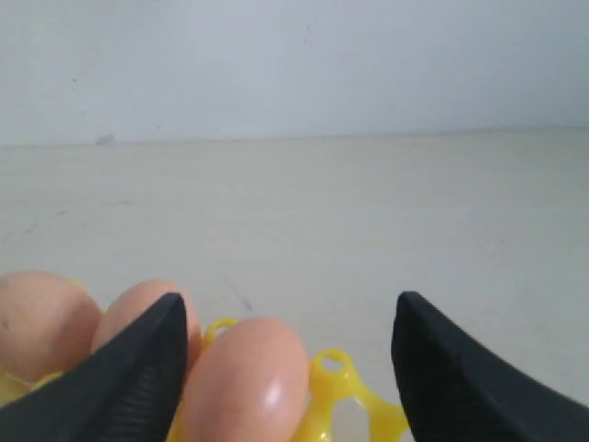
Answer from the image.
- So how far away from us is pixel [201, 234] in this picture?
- 34.3 cm
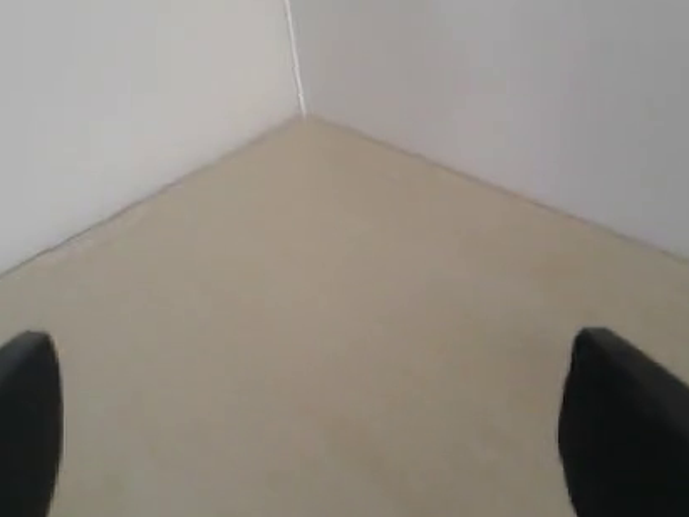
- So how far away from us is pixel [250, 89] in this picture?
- 86.7 cm
